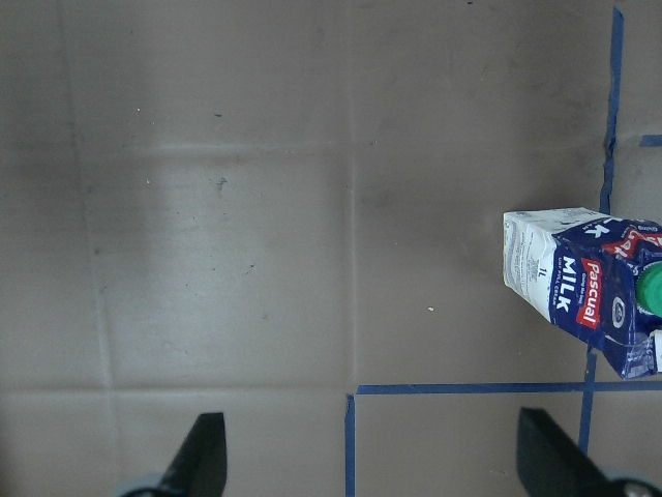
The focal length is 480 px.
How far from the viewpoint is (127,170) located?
442 mm

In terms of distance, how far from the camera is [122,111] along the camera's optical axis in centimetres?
43.2

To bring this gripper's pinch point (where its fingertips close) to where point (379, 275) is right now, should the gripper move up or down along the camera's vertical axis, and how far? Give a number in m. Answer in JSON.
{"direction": "up", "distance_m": 0.031}

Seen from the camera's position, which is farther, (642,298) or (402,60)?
(402,60)

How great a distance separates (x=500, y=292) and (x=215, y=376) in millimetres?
292

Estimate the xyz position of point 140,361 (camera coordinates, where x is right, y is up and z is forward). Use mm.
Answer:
(-197, -117, 479)

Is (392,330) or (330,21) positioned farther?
(392,330)

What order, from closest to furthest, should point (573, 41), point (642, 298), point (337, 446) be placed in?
point (642, 298) → point (573, 41) → point (337, 446)

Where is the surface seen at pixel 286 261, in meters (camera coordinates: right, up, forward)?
(-0.049, -0.015, 0.456)

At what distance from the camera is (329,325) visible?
46.8cm

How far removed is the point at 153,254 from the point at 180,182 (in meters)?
0.074

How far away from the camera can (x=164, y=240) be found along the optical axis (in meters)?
0.455

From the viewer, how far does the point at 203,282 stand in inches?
18.18

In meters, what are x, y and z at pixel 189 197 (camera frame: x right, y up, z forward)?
(-0.138, 0.045, 0.446)

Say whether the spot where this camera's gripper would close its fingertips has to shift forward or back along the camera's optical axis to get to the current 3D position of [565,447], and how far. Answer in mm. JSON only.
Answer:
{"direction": "back", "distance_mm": 40}

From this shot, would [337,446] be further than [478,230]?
Yes

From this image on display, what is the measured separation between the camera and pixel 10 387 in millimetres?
487

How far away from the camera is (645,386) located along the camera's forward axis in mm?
474

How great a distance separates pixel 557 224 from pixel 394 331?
0.181m

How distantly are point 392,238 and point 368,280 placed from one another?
0.046 meters

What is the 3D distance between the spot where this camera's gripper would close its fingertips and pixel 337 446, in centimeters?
36.4

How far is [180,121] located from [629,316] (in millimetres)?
379

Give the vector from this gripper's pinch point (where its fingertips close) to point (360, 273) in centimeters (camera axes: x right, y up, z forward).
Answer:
(1.1, 3.3, 29.8)

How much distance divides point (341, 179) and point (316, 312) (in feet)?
0.428

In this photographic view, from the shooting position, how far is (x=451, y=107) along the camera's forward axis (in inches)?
16.80

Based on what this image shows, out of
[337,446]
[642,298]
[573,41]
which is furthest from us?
[337,446]

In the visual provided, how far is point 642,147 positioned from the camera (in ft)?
1.411
